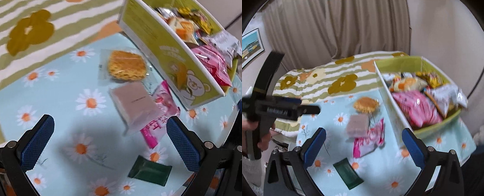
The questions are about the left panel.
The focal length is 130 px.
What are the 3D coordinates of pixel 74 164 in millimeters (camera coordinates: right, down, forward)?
(-98, 150, 254)

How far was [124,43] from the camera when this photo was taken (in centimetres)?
37.7

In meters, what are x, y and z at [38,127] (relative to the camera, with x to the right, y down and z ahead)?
(-0.059, 0.023, 0.082)

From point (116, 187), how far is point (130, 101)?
205 mm

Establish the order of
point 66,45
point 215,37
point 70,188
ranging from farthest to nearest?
1. point 66,45
2. point 215,37
3. point 70,188

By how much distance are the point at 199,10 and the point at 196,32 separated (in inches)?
4.00

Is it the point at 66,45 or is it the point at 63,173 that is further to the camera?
the point at 66,45

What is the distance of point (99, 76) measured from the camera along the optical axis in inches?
12.84

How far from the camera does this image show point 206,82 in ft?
0.780

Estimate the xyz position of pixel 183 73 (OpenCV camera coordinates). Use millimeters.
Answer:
(145, -53, 278)

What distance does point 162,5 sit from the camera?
0.403 metres

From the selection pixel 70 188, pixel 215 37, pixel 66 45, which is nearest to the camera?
pixel 70 188

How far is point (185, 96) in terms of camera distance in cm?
31.9

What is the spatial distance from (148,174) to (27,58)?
24.91 inches

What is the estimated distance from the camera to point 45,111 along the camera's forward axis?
272mm

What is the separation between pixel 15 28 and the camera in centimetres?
49.3

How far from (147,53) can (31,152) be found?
0.350 metres

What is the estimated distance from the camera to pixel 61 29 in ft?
1.843

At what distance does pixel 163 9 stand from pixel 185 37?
15.4cm

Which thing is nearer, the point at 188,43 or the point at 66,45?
the point at 188,43

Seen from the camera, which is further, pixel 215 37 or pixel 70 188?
pixel 215 37

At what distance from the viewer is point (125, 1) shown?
278 mm

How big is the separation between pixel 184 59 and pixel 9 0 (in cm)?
116.9
